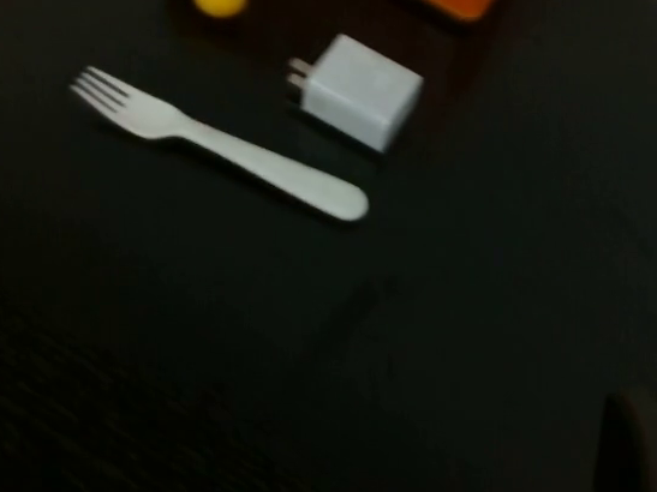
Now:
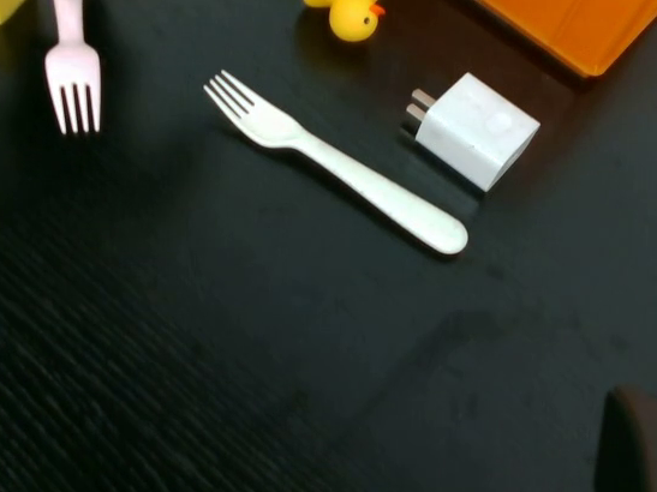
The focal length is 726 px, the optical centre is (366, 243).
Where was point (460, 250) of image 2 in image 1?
[363, 216]
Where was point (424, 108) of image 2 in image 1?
[303, 76]
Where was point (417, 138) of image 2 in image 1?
[302, 107]
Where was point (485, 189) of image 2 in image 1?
[380, 150]
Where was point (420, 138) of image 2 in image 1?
[306, 107]
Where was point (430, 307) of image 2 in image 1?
[338, 275]
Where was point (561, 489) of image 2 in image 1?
[482, 427]
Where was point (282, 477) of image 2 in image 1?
[211, 465]
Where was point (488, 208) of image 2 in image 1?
[387, 168]
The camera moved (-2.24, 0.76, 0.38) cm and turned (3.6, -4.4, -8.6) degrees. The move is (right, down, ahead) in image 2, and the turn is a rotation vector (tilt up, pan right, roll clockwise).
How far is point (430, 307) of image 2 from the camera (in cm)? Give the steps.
Match in image 1: (338, 275)
Lens distortion: small
With the camera's turn undone = (338, 275) rotated by (-3.6, 4.4, 8.6) degrees = (386, 320)
Shift in x = 386 − 430 = -44 px
Pixels from centre = 386 − 366 = 20 px
Depth = (focal length × move right − pixels from centre × move ahead) ÷ shift = (726 × (-2.24) − 20 × 0.38) ÷ (-44) = (-1626.24 − 7.6) ÷ (-44) = -1633.84 ÷ (-44) = 37.1 cm
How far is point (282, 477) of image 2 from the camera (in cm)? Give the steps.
Match in image 1: (211, 465)
Lens distortion: small
With the camera's turn undone = (211, 465) rotated by (-3.6, 4.4, 8.6) degrees = (231, 490)
Shift in x = 231 − 282 = -51 px
Pixels from centre = 231 − 366 = -135 px
Depth = (focal length × move right − pixels from centre × move ahead) ÷ shift = (726 × (-2.24) − (-135) × 0.38) ÷ (-51) = (-1626.24 − (-51.3)) ÷ (-51) = -1574.94 ÷ (-51) = 30.9 cm
